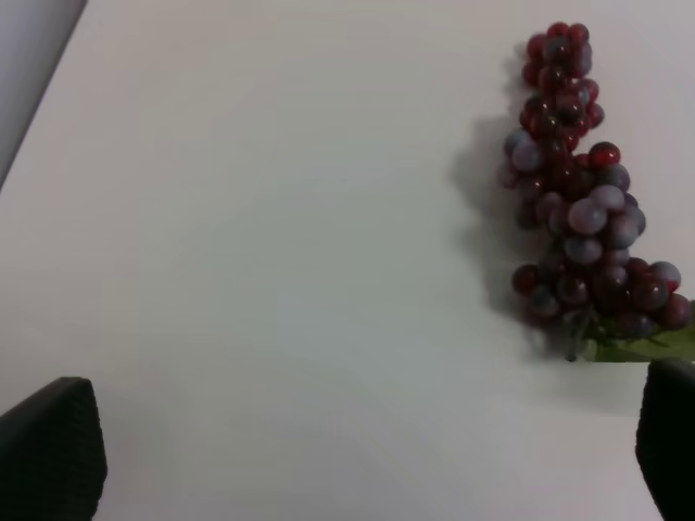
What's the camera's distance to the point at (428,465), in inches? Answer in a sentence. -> From where the picture was taken, the point at (428,465) is about 13.9 in away.
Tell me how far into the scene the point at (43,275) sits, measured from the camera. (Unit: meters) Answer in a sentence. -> The point at (43,275) lies at roughly 0.400 m from the camera.
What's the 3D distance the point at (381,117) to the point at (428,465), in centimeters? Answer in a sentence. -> The vector from the point at (381,117) to the point at (428,465) has a length of 23.5 cm.
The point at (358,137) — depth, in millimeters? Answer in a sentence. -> Measured from the camera, the point at (358,137) is 452 mm away.
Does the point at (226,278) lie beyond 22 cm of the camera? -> Yes.
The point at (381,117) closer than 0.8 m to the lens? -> Yes.
